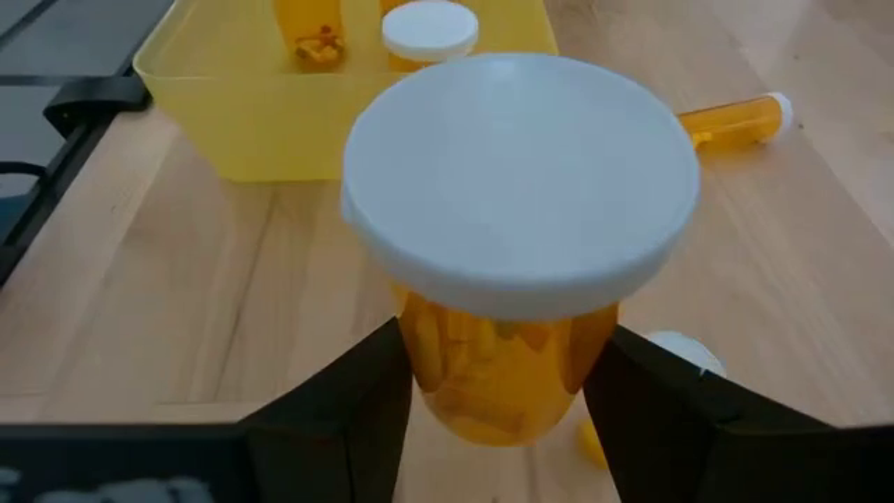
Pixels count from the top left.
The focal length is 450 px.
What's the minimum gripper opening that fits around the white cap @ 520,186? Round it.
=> 4 cm.
